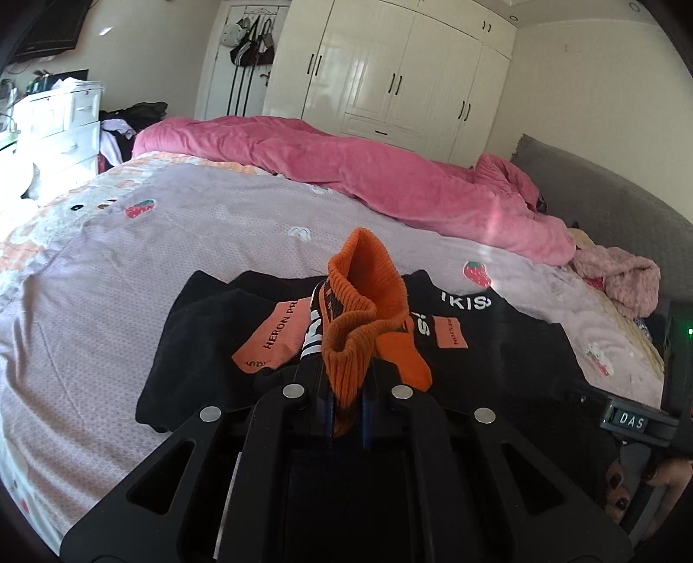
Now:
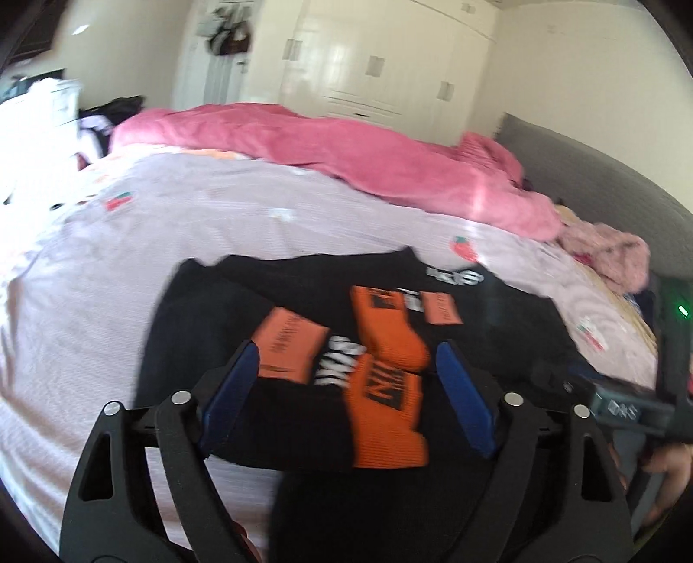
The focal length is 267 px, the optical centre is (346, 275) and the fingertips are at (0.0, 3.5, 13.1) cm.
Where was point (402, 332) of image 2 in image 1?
[409, 356]
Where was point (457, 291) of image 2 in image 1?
[466, 316]
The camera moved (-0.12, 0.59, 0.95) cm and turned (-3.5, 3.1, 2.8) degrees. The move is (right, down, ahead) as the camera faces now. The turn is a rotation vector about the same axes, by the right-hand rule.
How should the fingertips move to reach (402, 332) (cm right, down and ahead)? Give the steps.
Same point in image 1: (409, 356)
Lens distortion: small
Corrected for the turn = (409, 356) rotated by (3.5, -3.1, -2.8) degrees = (396, 335)
Parallax in x = 396 - 402 = -6 px, too small to triangulate
Depth: about 23.3 cm
Right of the camera: about 5.0 cm
Down from the camera: about 5.1 cm
Offset = (right, down, depth) - fingertips = (5.0, 5.1, 23.3) - (0.0, 3.5, 13.1) = (5.0, 1.6, 10.2) cm
Would closing now pinch that exact spot? no
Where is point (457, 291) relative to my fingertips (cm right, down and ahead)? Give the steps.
Same point in image 1: (466, 316)
Lens distortion: small
Corrected for the turn = (466, 316) rotated by (3.5, -3.1, -2.8) degrees = (450, 293)
Parallax in x = 450 - 457 = -7 px, too small to triangulate
Depth: about 32.5 cm
Right of the camera: about 14.4 cm
Down from the camera: about 2.0 cm
Offset = (right, down, depth) - fingertips = (14.4, 2.0, 32.5) - (0.0, 3.5, 13.1) = (14.4, -1.5, 19.4) cm
Would closing now pinch that exact spot? no
